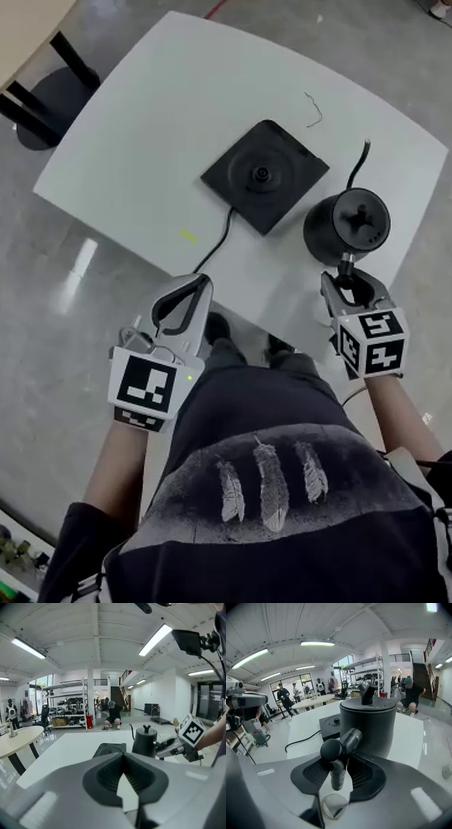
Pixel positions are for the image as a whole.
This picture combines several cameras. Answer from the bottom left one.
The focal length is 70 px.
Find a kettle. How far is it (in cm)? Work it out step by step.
Position in the image: (145, 741)
Edges: (134, 738), (154, 742)
Span in the image = √((154 - 134)² + (742 - 738)²) = 20 px
Physical span ≈ 8.5 cm
Distance = focal length · physical span / span in the image = 70 · 8.5 / 20 = 29.8 cm
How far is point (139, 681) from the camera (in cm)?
458.4
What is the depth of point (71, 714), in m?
2.432
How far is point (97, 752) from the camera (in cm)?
35.4
